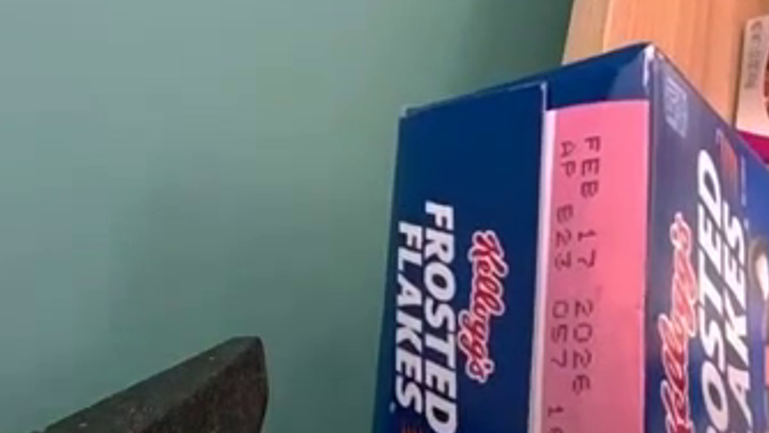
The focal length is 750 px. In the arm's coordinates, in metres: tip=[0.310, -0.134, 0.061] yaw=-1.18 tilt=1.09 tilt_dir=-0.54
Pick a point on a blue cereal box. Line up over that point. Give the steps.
Blue cereal box: at (592, 348)
Spot straight below the gripper: (552, 370)
Error right in the picture ~ -0.028 m, after correcting for the viewing angle (in raw pixels, the point is right of the landing spot)
Error up in the picture ~ 0.001 m
Picture right, in the arm's axes = (cos(yaw), sin(yaw)) = (cos(-1.18), sin(-1.18)) = (0.381, -0.925)
Picture up, in the arm's axes = (-sin(yaw), cos(yaw)) = (0.925, 0.381)
Move = error right * picture right + error up * picture up = -0.028 * (0.381, -0.925) + 0.001 * (0.925, 0.381) = (-0.010, 0.026) m
Goal = tip + move = (0.310, -0.134) + (-0.010, 0.026) = (0.300, -0.108) m
Distance to move = sqrt((-0.010)**2 + 0.026**2) = 0.028 m
Lined up to begin with (within 0.02 m)? 0.028 >= 0.02, so no
